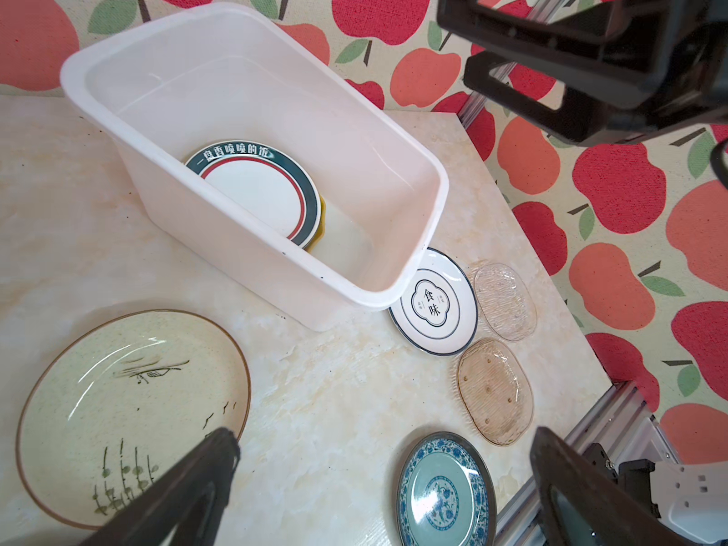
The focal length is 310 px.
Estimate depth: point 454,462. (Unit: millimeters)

421

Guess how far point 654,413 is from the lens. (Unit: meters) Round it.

0.62

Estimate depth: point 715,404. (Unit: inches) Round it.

21

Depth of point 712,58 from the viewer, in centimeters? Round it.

8

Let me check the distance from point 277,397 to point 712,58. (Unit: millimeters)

412

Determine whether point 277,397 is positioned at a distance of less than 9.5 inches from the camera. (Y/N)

N

